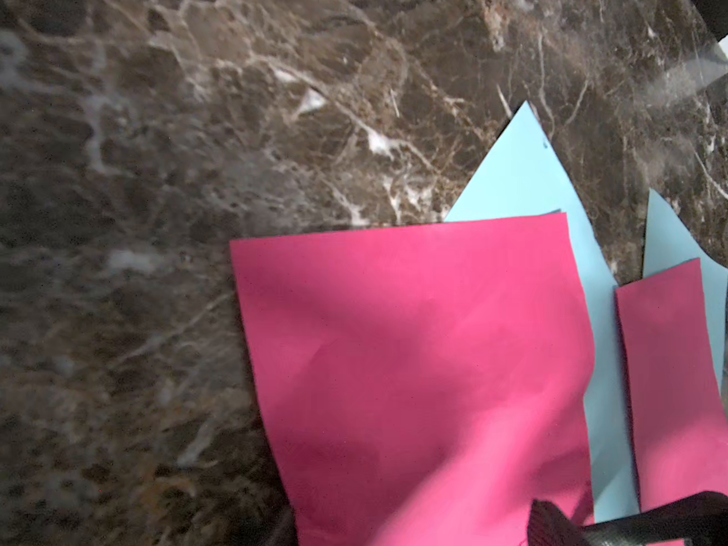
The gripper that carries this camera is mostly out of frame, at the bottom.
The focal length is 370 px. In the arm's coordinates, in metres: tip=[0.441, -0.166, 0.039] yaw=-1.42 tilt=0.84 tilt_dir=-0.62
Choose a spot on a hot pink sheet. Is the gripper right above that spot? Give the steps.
Hot pink sheet: at (419, 335)
Where the gripper would land: (371, 495)
Error right in the image ≈ 0.019 m
Error up in the image ≈ 0.045 m
Image right, in the arm's axes = (cos(yaw), sin(yaw)) = (cos(-1.42), sin(-1.42)) = (0.150, -0.989)
Image up, in the arm's axes = (-sin(yaw), cos(yaw)) = (0.989, 0.150)
Move = error right × image right + error up × image up = 0.019 × (0.150, -0.989) + 0.045 × (0.989, 0.150) = (0.047, -0.012) m
Goal = tip + move = (0.441, -0.166) + (0.047, -0.012) = (0.488, -0.178) m
Distance to move = √(0.047² + (-0.012)²) = 0.049 m
Lined up (within 0.02 m)? 0.049 ≥ 0.02, so no
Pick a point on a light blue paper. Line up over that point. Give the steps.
Light blue paper: at (672, 247)
Where the gripper would land: (371, 495)
Error right in the image ≈ 0.239 m
Error up in the image ≈ 0.102 m
Image right, in the arm's axes = (cos(yaw), sin(yaw)) = (cos(-1.42), sin(-1.42)) = (0.150, -0.989)
Image up, in the arm's axes = (-sin(yaw), cos(yaw)) = (0.989, 0.150)
Move = error right × image right + error up × image up = 0.239 × (0.150, -0.989) + 0.102 × (0.989, 0.150) = (0.137, -0.221) m
Goal = tip + move = (0.441, -0.166) + (0.137, -0.221) = (0.578, -0.387) m
Distance to move = √(0.137² + (-0.221)²) = 0.260 m
Lined up before the move (within 0.02 m)? 0.260 ≥ 0.02, so no
